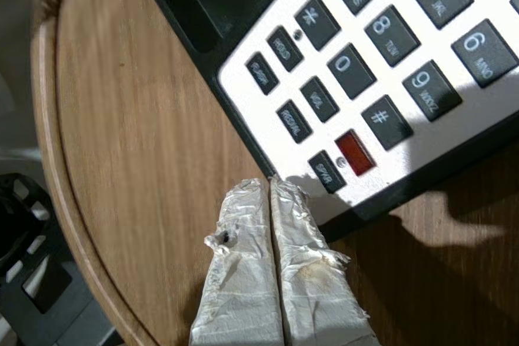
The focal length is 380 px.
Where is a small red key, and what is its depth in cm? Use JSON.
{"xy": [354, 149], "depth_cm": 12.6}
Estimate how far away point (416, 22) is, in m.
0.105
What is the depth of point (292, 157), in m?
0.142
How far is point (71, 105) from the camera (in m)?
0.258
